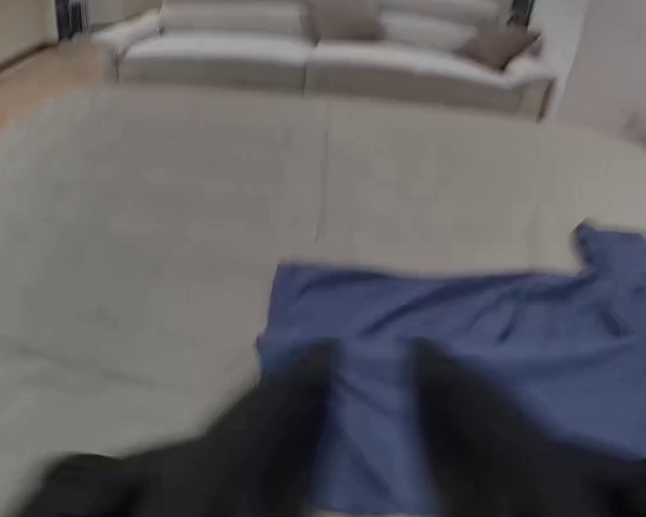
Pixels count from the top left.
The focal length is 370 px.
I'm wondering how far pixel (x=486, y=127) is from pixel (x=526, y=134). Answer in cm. 9.5 cm.
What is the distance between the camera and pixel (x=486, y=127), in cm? 63.4 cm.
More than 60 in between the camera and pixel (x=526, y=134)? Nope.
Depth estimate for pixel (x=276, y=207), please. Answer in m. 0.446 m.
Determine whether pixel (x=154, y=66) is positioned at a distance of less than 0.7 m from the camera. Nope.
